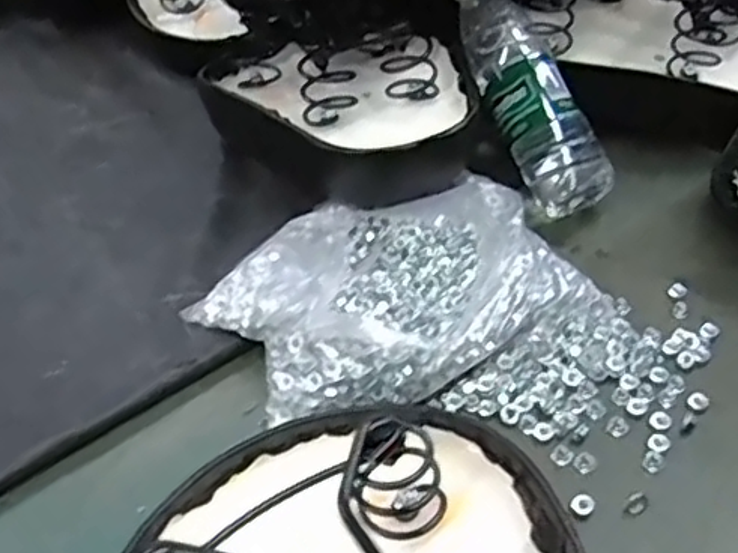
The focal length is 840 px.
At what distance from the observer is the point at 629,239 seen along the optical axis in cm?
63.3

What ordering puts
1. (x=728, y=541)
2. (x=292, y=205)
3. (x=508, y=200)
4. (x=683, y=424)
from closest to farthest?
(x=728, y=541)
(x=683, y=424)
(x=508, y=200)
(x=292, y=205)

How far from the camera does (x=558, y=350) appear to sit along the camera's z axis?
0.553 metres

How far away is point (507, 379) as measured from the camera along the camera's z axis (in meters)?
0.542

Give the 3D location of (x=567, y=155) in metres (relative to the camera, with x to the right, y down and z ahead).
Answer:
(0.153, -0.093, 0.633)

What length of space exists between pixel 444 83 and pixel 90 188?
0.312m

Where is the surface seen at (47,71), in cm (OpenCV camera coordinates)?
(-33.3, -21.4, 88.9)

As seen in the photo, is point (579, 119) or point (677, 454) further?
point (579, 119)

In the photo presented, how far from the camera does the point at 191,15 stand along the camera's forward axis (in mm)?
856

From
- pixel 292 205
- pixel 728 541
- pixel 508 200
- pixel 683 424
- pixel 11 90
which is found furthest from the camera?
pixel 11 90

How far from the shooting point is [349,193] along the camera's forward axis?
62.9cm

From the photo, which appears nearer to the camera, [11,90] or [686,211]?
[686,211]

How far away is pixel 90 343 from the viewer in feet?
1.947

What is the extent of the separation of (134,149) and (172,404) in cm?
30.3

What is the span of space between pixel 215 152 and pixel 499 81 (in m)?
0.257

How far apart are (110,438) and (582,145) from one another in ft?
1.308

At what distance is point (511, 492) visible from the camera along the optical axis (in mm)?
413

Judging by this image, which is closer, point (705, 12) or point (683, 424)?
point (683, 424)

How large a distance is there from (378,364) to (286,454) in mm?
87

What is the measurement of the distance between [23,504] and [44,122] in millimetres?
424

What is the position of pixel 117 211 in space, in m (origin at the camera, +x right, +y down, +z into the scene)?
(-0.205, -0.054, 0.701)

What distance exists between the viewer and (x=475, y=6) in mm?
694

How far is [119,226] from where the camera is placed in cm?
68.5
